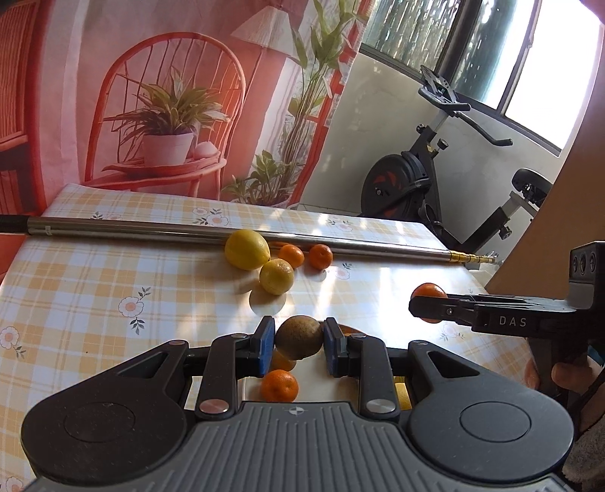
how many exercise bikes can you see There is one exercise bike, by the window.
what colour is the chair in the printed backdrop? Red-orange
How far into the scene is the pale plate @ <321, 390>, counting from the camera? Around 279 mm
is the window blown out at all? Yes, part of the window on the right is overexposed to white.
